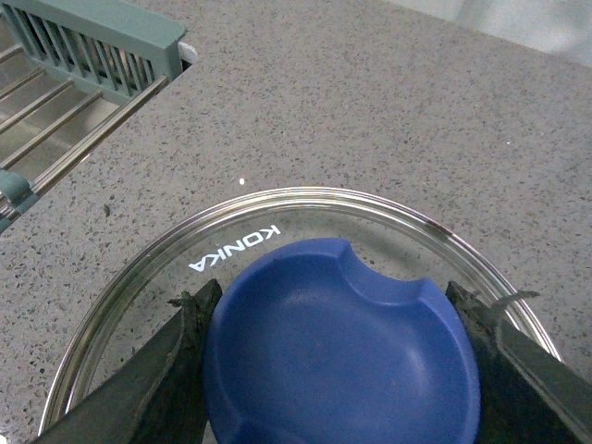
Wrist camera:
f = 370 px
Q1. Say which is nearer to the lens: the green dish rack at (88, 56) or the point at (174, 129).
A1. point at (174, 129)

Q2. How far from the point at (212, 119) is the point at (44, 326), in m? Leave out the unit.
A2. 0.151

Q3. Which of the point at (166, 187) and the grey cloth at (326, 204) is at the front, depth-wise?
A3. no grey cloth in this image

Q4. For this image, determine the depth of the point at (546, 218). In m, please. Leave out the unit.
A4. 0.219

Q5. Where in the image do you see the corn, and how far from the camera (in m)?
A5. not in frame

